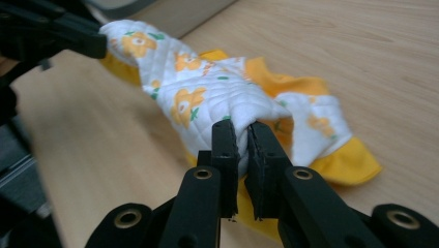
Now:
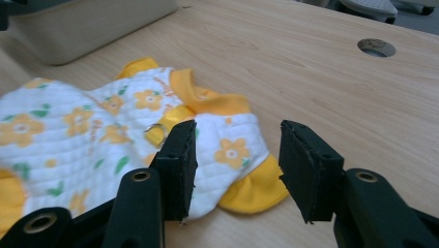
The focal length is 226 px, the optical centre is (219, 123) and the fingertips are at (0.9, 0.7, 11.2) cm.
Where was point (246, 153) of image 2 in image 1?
[331, 131]
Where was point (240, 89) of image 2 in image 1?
[319, 70]
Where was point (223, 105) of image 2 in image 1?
[302, 87]
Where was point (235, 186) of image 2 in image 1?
[323, 161]
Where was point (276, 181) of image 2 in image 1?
[364, 160]
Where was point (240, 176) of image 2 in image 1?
[327, 152]
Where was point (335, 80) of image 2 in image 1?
[434, 54]
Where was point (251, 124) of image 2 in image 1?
[332, 106]
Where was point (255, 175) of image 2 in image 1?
[341, 152]
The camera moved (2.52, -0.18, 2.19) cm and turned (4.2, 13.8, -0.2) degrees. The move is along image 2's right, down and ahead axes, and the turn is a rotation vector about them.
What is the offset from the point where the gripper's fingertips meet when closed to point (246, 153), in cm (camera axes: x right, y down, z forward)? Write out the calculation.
In image 1: (331, 131)
Lens distortion: small
Without the rotation = (331, 131) rotated by (-4.2, -13.8, 0.2) degrees = (270, 147)
Shift in x = 270 - 246 = 24 px
Pixels from centre = 270 - 219 = 51 px
Depth = (focal length × move right - pixels from centre × move ahead) / shift = (226 × 2.52 - 51 × 2.19) / 24 = (569.52 - 111.69) / 24 = 457.83 / 24 = 19.1 cm
Right of the camera = (x - centre x) × depth / focal length = (246 - 219) × 19.1 / 226 = 2.3 cm
Down from the camera = (y - centre y) × depth / focal length = (153 - 123) × 19.1 / 226 = 2.5 cm
Offset = (right, down, depth) - fingertips = (2.3, 2.5, 19.1) - (0.9, 0.7, 11.2) = (1.4, 1.8, 7.9) cm
Between the fingers? no
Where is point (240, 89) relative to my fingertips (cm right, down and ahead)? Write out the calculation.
In image 1: (319, 70)
Lens distortion: small
Without the rotation = (319, 70) rotated by (-4.2, -13.8, 0.2) degrees = (258, 91)
Shift in x = 258 - 240 = 18 px
Pixels from centre = 258 - 219 = 39 px
Depth = (focal length × move right - pixels from centre × move ahead) / shift = (226 × 2.52 - 39 × 2.19) / 18 = (569.52 - 85.41) / 18 = 484.11 / 18 = 26.9 cm
Right of the camera = (x - centre x) × depth / focal length = (240 - 219) × 26.9 / 226 = 2.5 cm
Down from the camera = (y - centre y) × depth / focal length = (89 - 123) × 26.9 / 226 = -4.0 cm
Offset = (right, down, depth) - fingertips = (2.5, -4.0, 26.9) - (0.9, 0.7, 11.2) = (1.6, -4.7, 15.7) cm
Between the fingers? no
